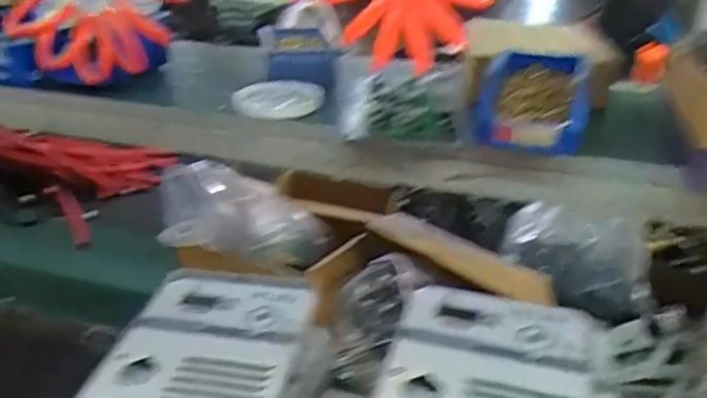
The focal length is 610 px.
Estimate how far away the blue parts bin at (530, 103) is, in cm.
67.2
